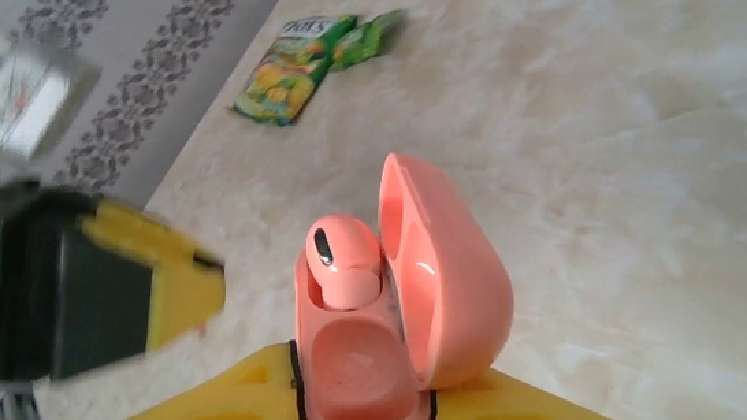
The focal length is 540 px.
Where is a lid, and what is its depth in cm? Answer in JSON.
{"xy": [452, 277], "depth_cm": 7.2}
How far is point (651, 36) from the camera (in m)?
0.325
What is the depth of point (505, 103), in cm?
37.8
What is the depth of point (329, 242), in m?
0.100
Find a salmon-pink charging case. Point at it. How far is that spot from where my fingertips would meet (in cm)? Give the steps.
Where the fingertips would meet: at (371, 384), depth ~ 9.3 cm
Salmon-pink charging case: at (385, 342), depth ~ 8.5 cm
Ahead = object depth - fingertip depth = 8.5 - 9.3 = -0.8 cm
Right of the fingertips ~ 0.2 cm
Down from the fingertips ~ -1.0 cm
Distance = sqrt(ahead**2 + right**2 + down**2) = sqrt((-0.8)**2 + 0.2**2 + (-1.0)**2) = 1.3 cm
